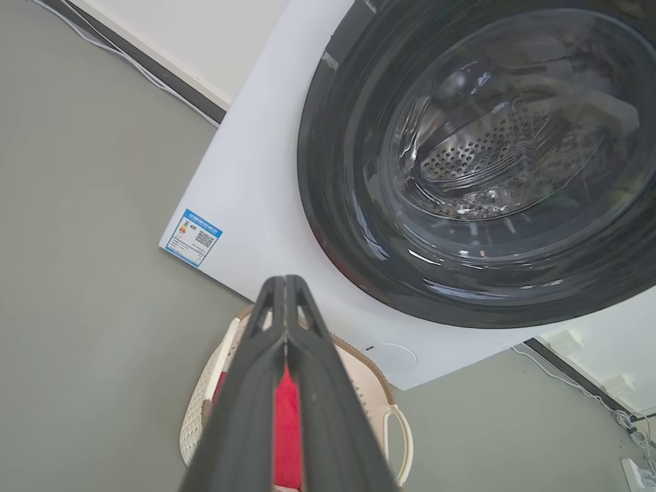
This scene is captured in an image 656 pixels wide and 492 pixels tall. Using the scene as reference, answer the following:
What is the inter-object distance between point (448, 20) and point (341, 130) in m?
0.140

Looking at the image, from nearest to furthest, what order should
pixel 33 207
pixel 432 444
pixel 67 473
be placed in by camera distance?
pixel 67 473 < pixel 33 207 < pixel 432 444

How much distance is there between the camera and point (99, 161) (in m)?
0.682

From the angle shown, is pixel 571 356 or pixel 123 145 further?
pixel 571 356

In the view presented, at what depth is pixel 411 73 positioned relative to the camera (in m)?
0.355

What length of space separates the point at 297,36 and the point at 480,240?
35.7cm

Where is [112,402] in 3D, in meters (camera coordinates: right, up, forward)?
(-0.300, -0.218, 0.421)

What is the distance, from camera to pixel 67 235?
1.757 ft

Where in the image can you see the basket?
[199, 410]

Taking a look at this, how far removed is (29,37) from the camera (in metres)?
0.778

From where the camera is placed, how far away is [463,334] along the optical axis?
591 millimetres

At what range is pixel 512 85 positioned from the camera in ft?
1.226

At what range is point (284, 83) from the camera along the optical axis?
15.66 inches

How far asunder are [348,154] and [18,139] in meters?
0.671

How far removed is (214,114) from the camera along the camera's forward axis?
995mm

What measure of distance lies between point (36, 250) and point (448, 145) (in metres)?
0.640

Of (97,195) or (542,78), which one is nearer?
(542,78)

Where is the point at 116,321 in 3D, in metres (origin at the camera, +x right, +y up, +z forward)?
(-0.341, -0.121, 0.496)
